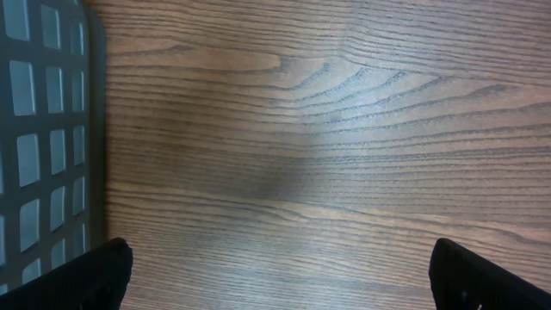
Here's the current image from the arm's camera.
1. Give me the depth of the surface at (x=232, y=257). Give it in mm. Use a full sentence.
Measured from the camera, the surface at (x=232, y=257) is 260 mm away.
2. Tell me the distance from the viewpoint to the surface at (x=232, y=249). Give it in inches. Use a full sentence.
The range from the camera to the surface at (x=232, y=249) is 10.2 in.
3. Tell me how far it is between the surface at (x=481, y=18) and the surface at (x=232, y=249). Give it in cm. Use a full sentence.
The segment joining the surface at (x=481, y=18) and the surface at (x=232, y=249) has a length of 28.8 cm.
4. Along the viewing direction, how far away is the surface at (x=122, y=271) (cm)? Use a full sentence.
The camera sees the surface at (x=122, y=271) at a depth of 9.0 cm.
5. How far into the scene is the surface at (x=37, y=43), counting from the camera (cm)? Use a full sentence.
The z-distance from the camera to the surface at (x=37, y=43) is 14.3 cm.
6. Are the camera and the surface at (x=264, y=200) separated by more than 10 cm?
Yep
